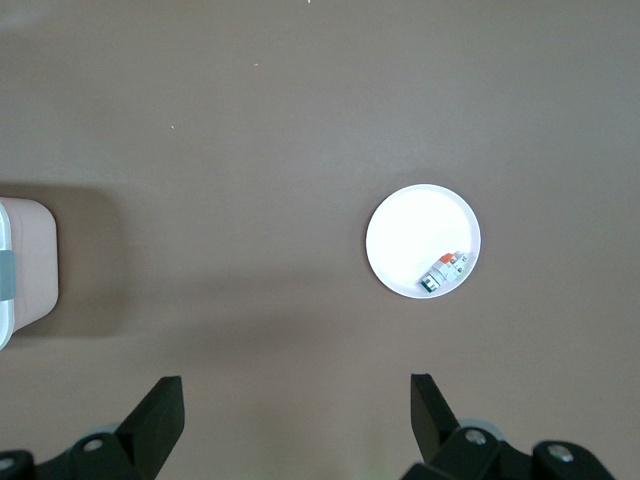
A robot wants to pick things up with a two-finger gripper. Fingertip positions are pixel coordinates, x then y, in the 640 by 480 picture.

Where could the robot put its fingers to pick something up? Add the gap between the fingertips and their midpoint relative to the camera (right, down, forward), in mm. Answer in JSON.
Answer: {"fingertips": [[436, 205], [445, 182]], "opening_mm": 40, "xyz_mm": [192, -77, 627]}

